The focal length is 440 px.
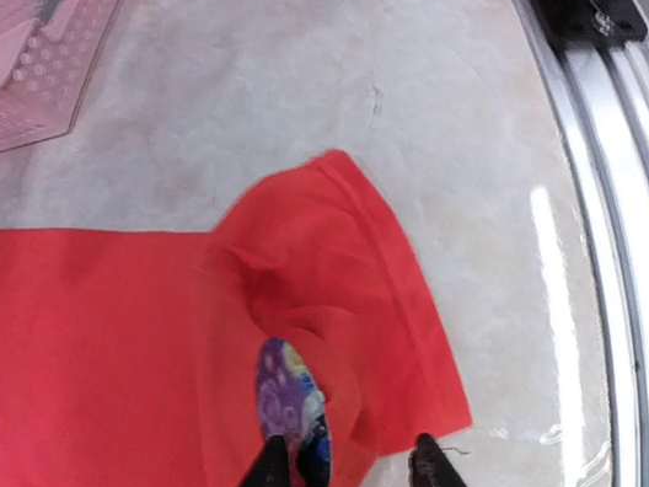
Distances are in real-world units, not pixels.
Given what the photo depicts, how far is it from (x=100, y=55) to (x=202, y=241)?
22.6 centimetres

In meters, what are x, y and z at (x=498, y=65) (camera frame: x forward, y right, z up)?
(0.220, 0.099, 0.102)

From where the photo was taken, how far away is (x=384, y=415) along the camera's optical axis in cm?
18.5

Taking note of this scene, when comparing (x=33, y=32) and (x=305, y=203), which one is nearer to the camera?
(x=305, y=203)

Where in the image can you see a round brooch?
(285, 406)

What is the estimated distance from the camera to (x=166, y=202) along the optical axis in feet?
0.837

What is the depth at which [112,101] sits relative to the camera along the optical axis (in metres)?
0.299

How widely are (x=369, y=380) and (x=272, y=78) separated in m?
0.187

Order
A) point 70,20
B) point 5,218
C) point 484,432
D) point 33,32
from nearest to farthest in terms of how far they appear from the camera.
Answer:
point 484,432
point 33,32
point 70,20
point 5,218

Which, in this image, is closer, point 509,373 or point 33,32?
point 509,373

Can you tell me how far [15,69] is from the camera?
23.3cm

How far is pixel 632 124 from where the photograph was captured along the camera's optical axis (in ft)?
0.620

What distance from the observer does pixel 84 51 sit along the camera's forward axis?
305 mm

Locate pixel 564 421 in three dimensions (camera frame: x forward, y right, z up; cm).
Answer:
(16.6, 10.8, -8.2)

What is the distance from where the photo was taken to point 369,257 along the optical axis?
0.205 meters

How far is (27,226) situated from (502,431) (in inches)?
13.91

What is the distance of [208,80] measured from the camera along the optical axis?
27.4 centimetres

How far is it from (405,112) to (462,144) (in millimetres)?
37
